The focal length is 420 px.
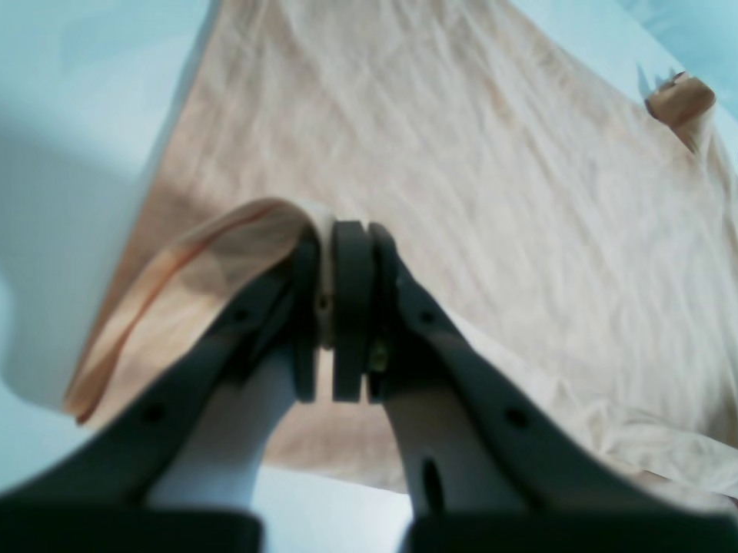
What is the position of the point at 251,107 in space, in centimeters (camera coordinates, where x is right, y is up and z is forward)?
(-5.7, 8.2, 19.9)

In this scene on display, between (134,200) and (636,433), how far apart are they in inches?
11.70

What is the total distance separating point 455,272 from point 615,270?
0.154 meters

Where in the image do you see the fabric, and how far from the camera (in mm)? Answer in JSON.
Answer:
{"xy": [452, 153], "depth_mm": 265}

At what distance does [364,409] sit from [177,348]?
8.7cm

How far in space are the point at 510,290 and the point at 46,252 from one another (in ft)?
0.766

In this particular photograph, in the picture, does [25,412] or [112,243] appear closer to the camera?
[25,412]

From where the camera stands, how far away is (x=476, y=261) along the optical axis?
25.0 centimetres

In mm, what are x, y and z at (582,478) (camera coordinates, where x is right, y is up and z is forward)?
(28, -26, 56)

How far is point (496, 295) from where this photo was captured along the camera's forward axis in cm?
25.2

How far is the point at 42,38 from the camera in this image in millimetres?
156

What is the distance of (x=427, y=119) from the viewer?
26.2 centimetres

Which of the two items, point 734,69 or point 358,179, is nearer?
point 358,179

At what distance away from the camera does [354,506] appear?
17.2cm

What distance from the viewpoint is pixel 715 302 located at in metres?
0.381

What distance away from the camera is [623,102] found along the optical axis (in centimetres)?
39.9

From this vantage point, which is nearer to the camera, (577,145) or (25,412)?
(25,412)

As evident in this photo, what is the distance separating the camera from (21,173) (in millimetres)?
140
